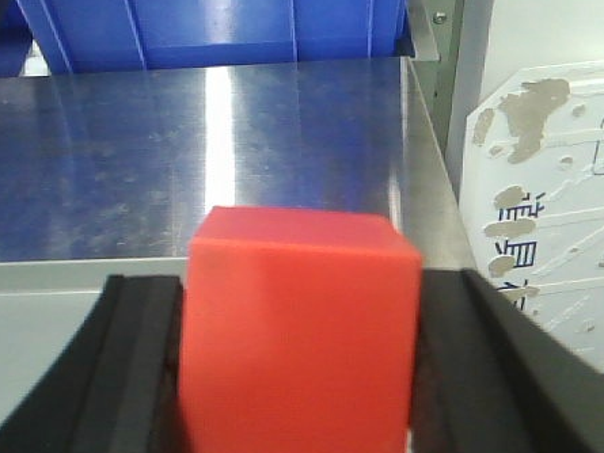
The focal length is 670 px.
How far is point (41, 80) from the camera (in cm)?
59.1
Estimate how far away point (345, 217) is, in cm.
12.0
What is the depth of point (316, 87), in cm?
56.3
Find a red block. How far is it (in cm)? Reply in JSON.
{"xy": [304, 297], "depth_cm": 9.4}
